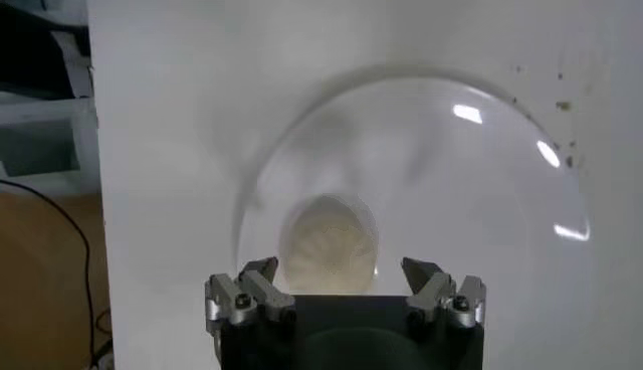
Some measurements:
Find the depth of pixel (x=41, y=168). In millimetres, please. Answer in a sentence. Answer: From where the picture was taken, pixel (x=41, y=168) is about 757 mm away.
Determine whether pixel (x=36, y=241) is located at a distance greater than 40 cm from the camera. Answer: yes
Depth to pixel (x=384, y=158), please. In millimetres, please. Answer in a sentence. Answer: Seen from the camera, pixel (x=384, y=158) lies at a depth of 304 mm.
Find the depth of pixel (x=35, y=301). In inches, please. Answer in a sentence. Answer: The camera is separated from pixel (x=35, y=301) by 28.2 in.
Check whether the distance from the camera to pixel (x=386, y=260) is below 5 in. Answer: no
